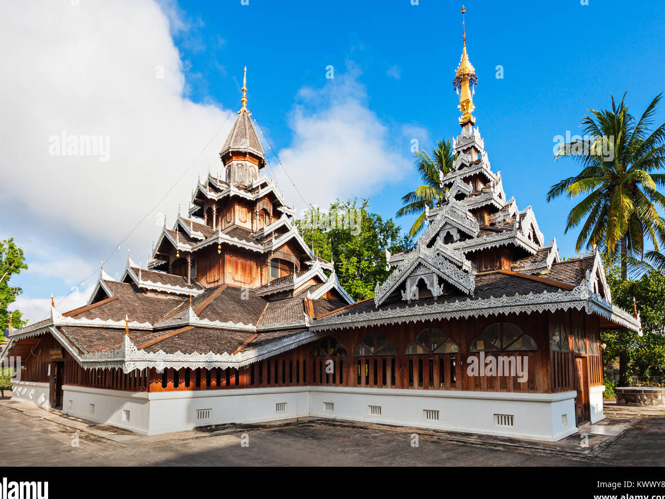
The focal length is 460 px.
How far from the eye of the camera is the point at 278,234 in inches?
1154

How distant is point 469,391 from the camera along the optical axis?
15.0 meters

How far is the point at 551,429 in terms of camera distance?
43.1ft

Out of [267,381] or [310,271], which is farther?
[310,271]

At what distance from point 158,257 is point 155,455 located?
20255 mm

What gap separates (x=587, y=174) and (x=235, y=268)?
23.1 m

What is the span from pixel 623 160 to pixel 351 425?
24455mm

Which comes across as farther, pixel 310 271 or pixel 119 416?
pixel 310 271

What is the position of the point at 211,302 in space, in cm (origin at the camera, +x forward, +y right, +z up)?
(2209, -584, -256)

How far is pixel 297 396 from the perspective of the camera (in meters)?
19.7

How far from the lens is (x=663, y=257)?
2836 centimetres

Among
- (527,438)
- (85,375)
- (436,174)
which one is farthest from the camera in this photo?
(436,174)

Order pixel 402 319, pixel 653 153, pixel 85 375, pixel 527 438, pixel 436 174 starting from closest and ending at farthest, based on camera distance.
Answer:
pixel 527 438 < pixel 402 319 < pixel 85 375 < pixel 653 153 < pixel 436 174

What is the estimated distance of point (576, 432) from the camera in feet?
48.6

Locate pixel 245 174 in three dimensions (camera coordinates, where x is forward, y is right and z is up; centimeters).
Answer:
(3122, -596, 510)

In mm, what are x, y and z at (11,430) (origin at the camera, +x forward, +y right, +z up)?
(16336, -11466, -6437)

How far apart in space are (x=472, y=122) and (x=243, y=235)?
1500 cm

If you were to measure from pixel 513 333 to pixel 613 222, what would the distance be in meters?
16.7

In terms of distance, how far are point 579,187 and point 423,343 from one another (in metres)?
18.3

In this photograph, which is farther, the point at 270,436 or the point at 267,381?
the point at 267,381

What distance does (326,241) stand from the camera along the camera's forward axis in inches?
1548

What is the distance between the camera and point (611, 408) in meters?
23.1

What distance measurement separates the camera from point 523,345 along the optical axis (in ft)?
46.3
